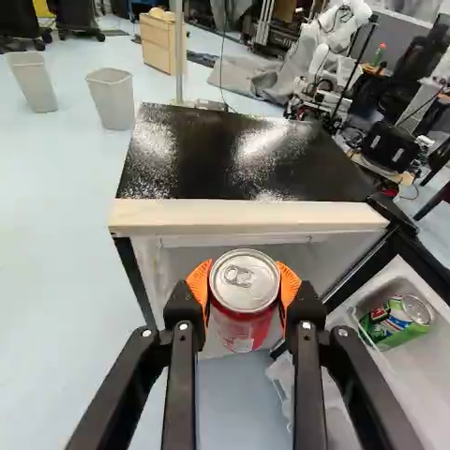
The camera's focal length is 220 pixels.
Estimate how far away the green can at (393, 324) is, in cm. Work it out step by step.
Physical size ~ 10.7 cm
Edge pixels: (371, 339), (426, 303)
Apparent size = sqrt((426 - 371)**2 + (339 - 303)**2) = 66 px
Depth = focal length * physical size / apparent size = 220 * 10.7 / 66 = 35.7 cm
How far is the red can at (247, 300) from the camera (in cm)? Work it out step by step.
Physical size ~ 4.2 cm
Edge pixels: (212, 300), (275, 300)
Apparent size = 275 - 212 = 63 px
Depth = focal length * physical size / apparent size = 220 * 4.2 / 63 = 14.7 cm
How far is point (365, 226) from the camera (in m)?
0.379
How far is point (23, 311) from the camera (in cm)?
87.8
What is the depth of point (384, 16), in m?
2.266
